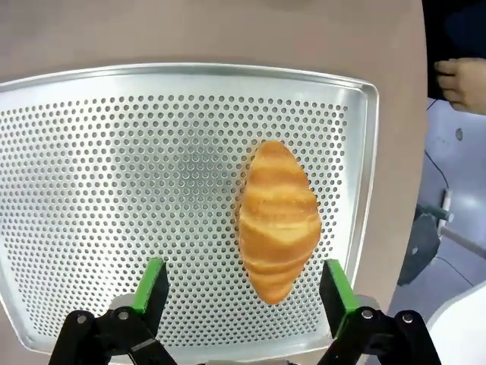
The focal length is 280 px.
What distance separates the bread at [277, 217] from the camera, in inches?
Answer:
Approximately 8 in.
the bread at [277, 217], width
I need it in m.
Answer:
0.07 m
